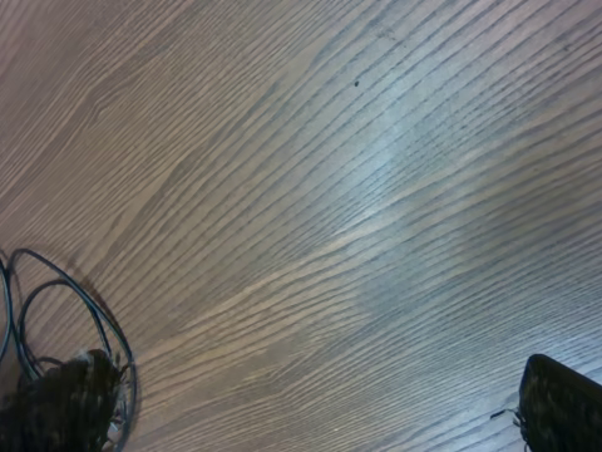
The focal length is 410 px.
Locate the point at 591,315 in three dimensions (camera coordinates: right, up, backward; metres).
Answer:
(0.191, -0.059, -0.254)

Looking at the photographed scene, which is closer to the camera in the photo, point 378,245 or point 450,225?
point 450,225

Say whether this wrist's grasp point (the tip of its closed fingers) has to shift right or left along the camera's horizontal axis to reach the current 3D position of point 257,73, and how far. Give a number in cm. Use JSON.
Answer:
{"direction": "left", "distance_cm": 3.8}

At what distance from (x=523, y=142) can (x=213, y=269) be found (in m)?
0.258

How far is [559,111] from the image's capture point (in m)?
0.240

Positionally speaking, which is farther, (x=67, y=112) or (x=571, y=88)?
(x=67, y=112)

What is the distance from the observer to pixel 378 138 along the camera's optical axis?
0.934 feet

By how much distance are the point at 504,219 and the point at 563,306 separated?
70 mm

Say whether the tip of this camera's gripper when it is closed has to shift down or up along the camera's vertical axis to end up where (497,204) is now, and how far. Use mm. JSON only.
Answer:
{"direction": "up", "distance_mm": 49}

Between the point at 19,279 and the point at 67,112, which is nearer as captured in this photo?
the point at 67,112

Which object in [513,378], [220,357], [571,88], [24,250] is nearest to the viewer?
[571,88]

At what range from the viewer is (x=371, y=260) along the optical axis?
0.303 metres

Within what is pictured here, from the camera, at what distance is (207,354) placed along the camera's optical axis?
0.377 metres

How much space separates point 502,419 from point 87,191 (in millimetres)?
404

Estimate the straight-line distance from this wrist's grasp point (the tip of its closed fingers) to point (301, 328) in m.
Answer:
0.246

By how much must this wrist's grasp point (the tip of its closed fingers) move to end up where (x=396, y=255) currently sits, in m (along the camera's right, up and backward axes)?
(0.065, 0.013, -0.200)

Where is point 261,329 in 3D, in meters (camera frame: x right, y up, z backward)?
(-0.033, -0.088, -0.350)

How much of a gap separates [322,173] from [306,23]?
0.107 meters

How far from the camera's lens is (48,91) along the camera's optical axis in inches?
15.28

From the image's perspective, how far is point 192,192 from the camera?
0.351m

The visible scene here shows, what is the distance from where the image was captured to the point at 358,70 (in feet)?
0.923

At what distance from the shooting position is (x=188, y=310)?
375mm

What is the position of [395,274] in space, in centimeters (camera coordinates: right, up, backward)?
(7.1, -3.6, -29.8)

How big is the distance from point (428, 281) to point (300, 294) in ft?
0.334

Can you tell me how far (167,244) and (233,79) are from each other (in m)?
0.155

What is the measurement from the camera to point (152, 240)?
37.6 cm

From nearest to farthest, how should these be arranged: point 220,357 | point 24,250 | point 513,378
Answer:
point 513,378 < point 220,357 < point 24,250
